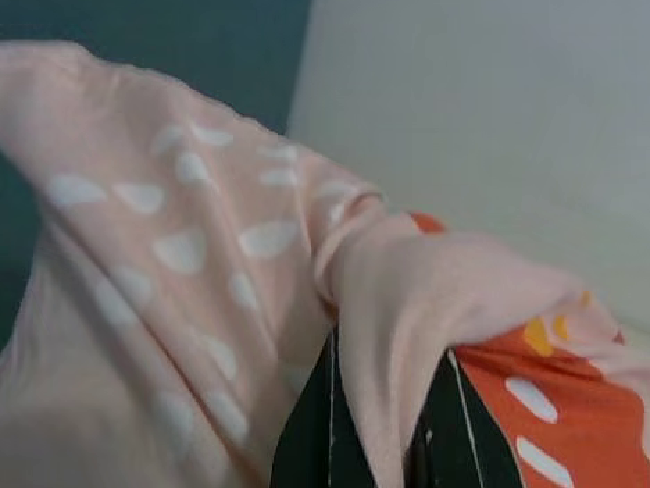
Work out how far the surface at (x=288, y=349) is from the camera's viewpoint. 0.111 metres
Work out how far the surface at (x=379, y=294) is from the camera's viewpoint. 0.093 metres
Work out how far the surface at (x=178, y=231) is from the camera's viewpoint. 0.127 metres
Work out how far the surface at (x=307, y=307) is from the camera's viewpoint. 0.117 metres
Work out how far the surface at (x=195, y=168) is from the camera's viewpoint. 0.134 metres
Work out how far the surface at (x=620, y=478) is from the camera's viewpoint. 0.107 metres
